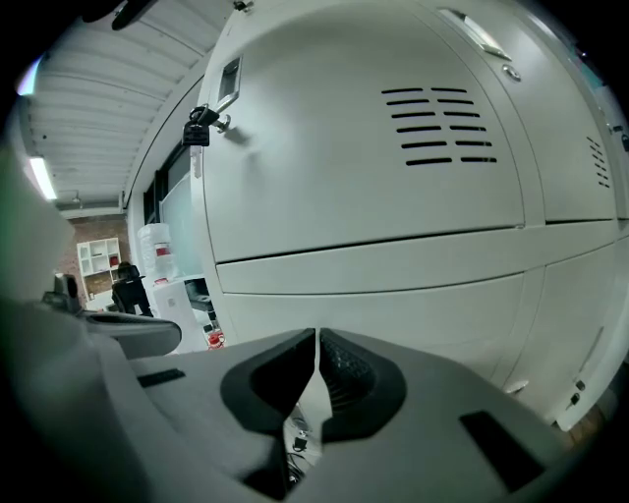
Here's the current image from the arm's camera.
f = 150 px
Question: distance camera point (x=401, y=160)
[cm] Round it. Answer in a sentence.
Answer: I'd estimate 7 centimeters.

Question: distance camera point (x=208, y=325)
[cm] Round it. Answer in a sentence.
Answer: I'd estimate 100 centimeters.

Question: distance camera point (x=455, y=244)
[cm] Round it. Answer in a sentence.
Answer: I'd estimate 7 centimeters.

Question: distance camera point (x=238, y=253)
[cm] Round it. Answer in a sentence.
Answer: I'd estimate 12 centimeters.

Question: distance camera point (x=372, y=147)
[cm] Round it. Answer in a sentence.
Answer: I'd estimate 7 centimeters.

